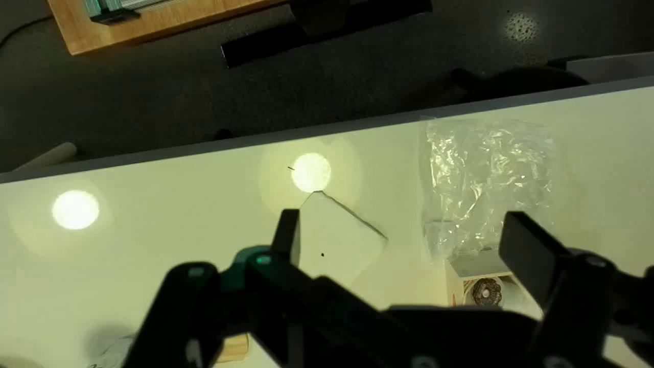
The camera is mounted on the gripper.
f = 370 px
Comparing how far the box at [453, 283] and the surface at [113, 71] are from the camera, the nearer is the box at [453, 283].
Comparing how far the surface at [422, 25] and the surface at [464, 273] are from the camera, the nearer is the surface at [464, 273].
Comparing how far the surface at [177, 41] and the surface at [73, 166] are from the camera, the nearer is the surface at [73, 166].
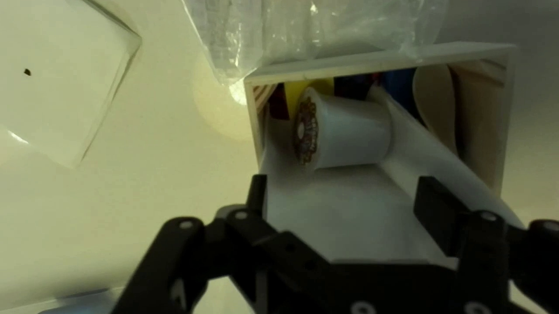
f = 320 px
Comparing how far the box at [476, 51] and the surface at [88, 30] are from the camera, the nearer is the box at [476, 51].
Comparing how far the pale spoon at [434, 100] and the white pod at [349, 131] are from the camera, the nearer is the white pod.
Comparing how far the surface at [457, 178] and the square white napkin at [65, 83] are from the camera, the nearer is the surface at [457, 178].
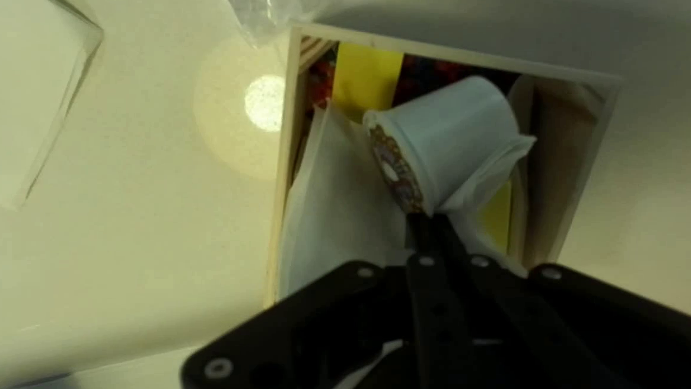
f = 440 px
Comparing how far the crumpled white paper towel at [344, 205] and the surface at [526, 244] are from the camera, the nearer is the crumpled white paper towel at [344, 205].
Comparing how far the surface at [16, 157] and the surface at [120, 369] are from the camera, the nearer is the surface at [16, 157].
Comparing how far the surface at [30, 172] and the surface at [500, 272] are from the camera, the nearer is the surface at [500, 272].
